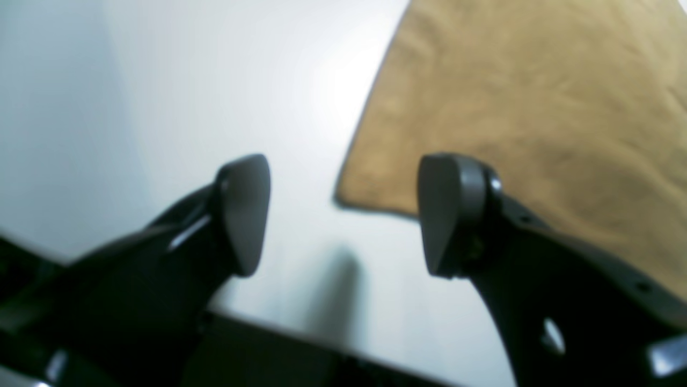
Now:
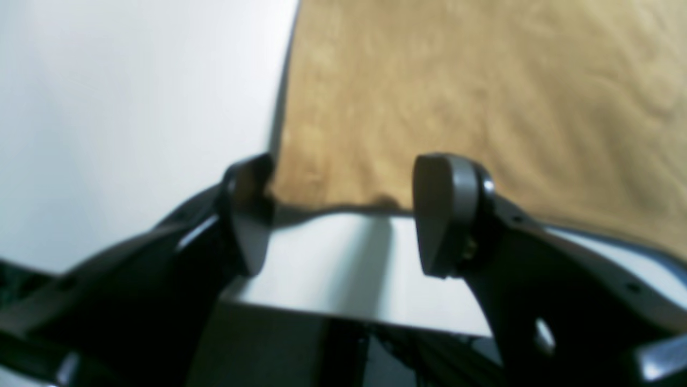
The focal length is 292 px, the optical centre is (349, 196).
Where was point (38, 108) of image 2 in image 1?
[134, 153]
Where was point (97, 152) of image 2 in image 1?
[168, 189]
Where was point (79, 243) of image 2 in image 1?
hidden
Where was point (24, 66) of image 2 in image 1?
[131, 122]
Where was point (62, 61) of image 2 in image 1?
[157, 121]
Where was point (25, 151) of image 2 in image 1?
[118, 183]
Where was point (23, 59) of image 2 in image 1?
[132, 117]
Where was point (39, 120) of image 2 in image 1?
[133, 161]
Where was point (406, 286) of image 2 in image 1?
[399, 334]
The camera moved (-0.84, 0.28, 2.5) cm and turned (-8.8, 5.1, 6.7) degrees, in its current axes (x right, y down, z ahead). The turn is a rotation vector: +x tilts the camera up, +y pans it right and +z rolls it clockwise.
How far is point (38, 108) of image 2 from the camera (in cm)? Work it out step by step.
Match in image 1: (134, 153)
Lens distortion: too large to triangulate
Depth by eye ≈ 10.1 cm
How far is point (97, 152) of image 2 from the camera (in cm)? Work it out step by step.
Match in image 1: (168, 189)
Lens distortion: small
With the camera's turn undone = (168, 189) rotated by (8.8, -5.1, -6.7) degrees = (125, 166)
Disparity in x = 125 − 97 = 28 px
Pixels from centre = 125 − 349 = -224 px
Depth = (focal length × move right − pixels from centre × move ahead) ÷ disparity = (292 × (-0.84) − (-224) × 2.5) ÷ 28 = (-245.28 − (-560)) ÷ 28 = 314.72 ÷ 28 = 11.2 cm
